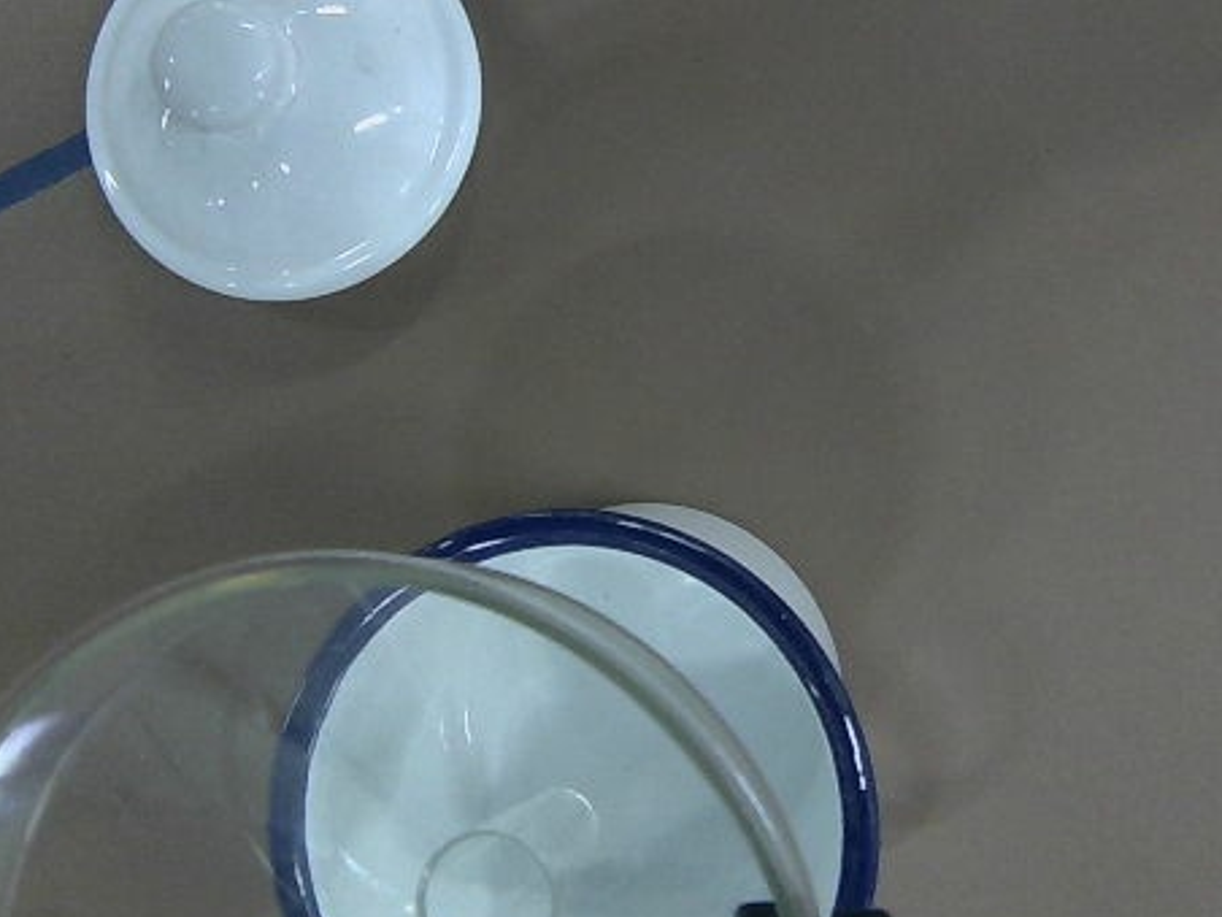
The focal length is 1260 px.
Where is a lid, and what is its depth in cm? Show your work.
Position in the image: (282, 71)
Opposite edges: (87, 98), (479, 98)
Span in the image = 479 - 87 = 392 px
Actual span ~ 10.1 cm
Depth = focal length * actual span / span in the image = 1260 * 10.1 / 392 = 32.5 cm
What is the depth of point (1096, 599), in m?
0.309
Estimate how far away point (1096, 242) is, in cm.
31.7
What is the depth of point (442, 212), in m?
0.326
